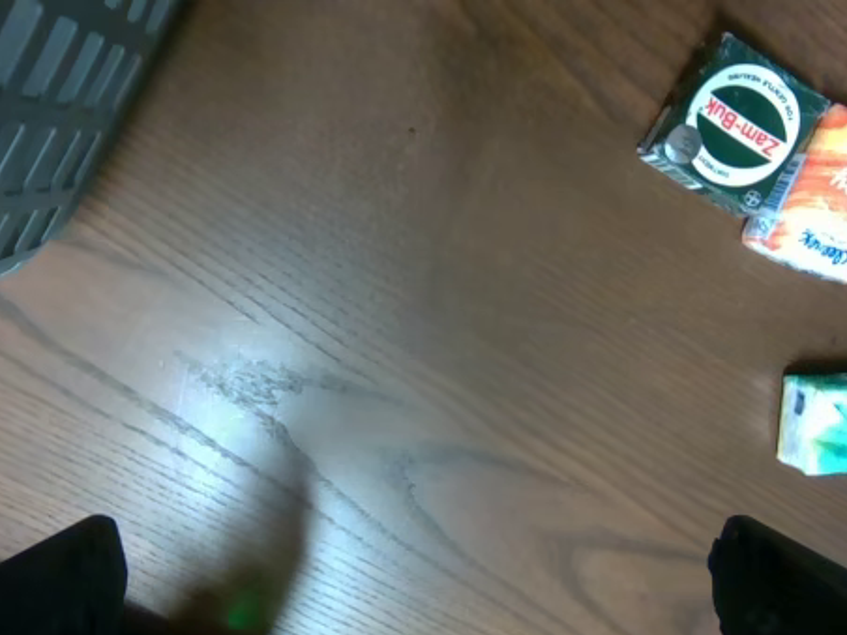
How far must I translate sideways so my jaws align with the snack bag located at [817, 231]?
7.8 inches right, roughly.
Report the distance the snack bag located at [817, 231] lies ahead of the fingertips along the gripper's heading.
Looks like 8.5 inches.
